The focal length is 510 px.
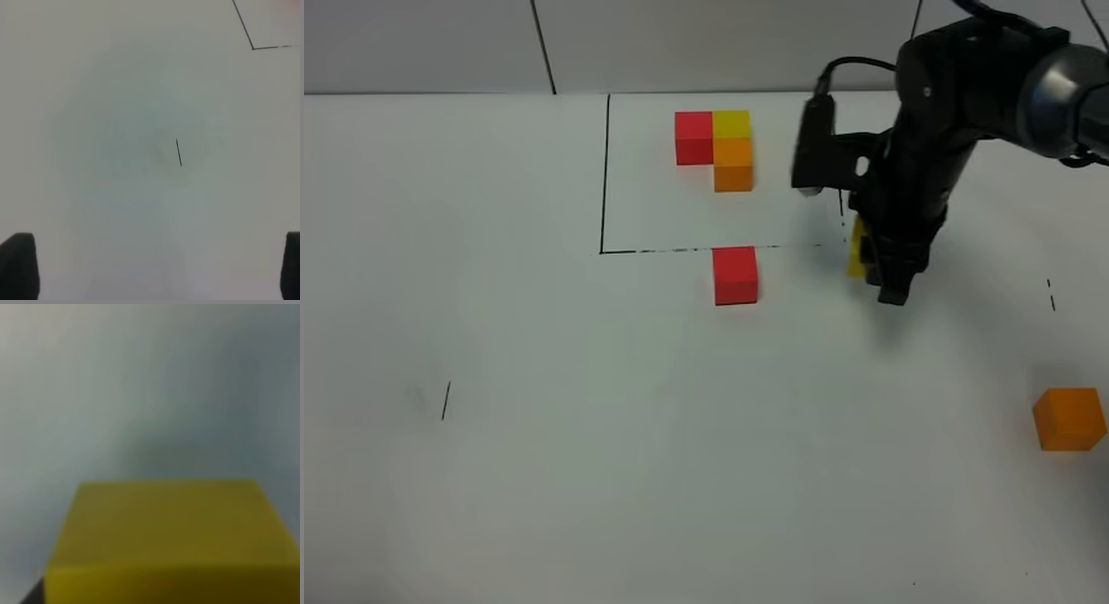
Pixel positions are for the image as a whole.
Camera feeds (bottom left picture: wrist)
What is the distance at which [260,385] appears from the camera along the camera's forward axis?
16.1cm

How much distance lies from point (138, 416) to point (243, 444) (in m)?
0.04

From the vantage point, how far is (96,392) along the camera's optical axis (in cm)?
15.5

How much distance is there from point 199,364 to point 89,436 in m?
0.04

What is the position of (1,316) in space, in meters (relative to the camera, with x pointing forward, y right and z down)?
(0.145, -0.042, -0.039)

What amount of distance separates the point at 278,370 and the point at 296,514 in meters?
0.05

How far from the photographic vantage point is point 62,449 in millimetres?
159

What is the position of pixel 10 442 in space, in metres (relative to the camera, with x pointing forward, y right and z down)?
(0.156, -0.043, -0.003)

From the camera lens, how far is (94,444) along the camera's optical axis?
16.0 centimetres

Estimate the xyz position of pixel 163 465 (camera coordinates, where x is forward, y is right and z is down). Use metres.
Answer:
(0.165, 0.004, 0.004)

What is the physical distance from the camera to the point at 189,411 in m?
0.16

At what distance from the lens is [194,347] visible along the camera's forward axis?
0.507 ft

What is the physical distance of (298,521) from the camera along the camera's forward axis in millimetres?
179

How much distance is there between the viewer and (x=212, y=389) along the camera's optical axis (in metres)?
0.16

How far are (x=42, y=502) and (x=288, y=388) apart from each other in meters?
0.09

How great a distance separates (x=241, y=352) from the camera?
157mm

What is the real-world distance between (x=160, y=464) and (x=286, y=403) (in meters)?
0.04
